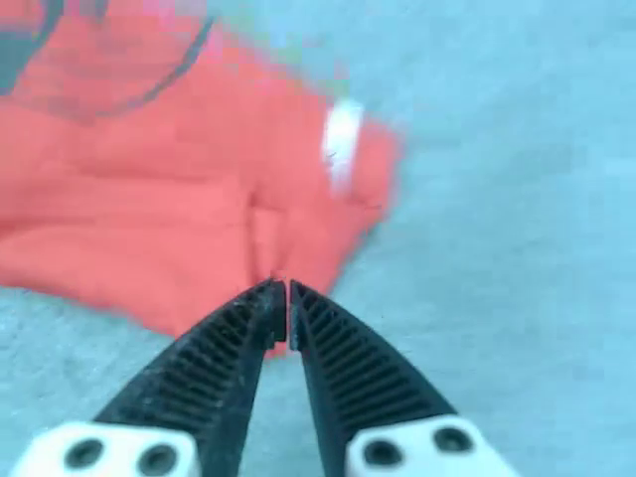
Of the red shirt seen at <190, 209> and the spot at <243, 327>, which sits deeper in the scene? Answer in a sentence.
The red shirt seen at <190, 209> sits farther back.
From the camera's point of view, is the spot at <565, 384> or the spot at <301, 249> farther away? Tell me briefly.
Farther: the spot at <565, 384>
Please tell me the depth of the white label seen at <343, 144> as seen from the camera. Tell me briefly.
About 9.1 inches from the camera.
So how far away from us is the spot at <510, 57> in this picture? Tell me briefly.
Around 9.8 inches.
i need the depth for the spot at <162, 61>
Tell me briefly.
8.0 inches.
